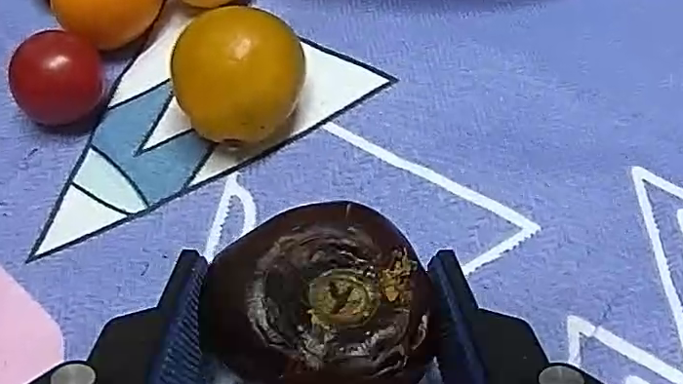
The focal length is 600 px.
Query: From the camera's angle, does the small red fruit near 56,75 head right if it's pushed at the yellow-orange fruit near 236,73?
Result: yes
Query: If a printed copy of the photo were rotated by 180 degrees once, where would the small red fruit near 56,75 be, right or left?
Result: right
